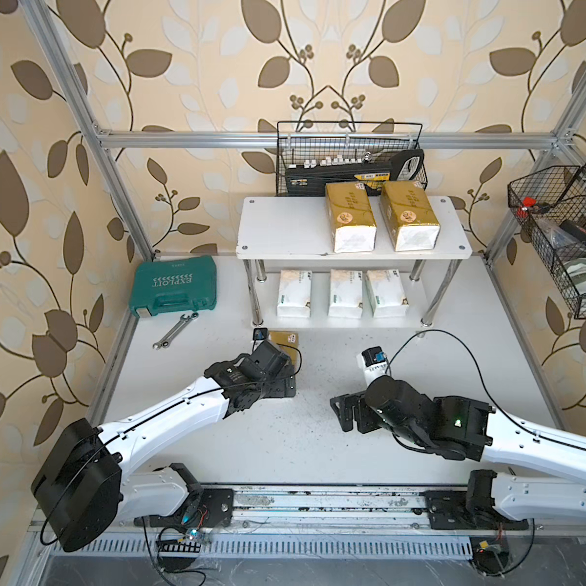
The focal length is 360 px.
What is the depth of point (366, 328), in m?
0.98
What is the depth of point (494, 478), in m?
0.65
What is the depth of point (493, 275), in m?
1.23
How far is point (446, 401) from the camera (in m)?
0.55
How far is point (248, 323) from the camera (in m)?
0.99
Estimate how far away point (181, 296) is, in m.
1.06
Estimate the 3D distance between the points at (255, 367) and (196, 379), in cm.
11.1
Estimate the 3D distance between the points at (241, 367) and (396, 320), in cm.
50.5
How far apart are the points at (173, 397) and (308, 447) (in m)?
0.43
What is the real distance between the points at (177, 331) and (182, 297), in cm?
10.2
